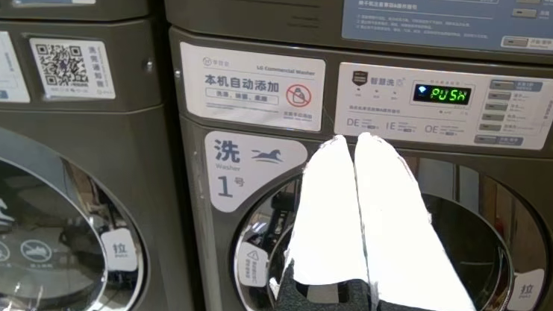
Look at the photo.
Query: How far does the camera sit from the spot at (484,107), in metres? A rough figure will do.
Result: 0.61m
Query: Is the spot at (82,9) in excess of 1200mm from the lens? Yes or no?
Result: no
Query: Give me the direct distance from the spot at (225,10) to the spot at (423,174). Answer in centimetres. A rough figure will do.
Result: 35cm
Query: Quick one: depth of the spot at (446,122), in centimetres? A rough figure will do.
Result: 63cm
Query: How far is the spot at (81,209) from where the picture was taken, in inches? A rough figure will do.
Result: 33in
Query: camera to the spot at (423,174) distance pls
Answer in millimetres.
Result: 683mm
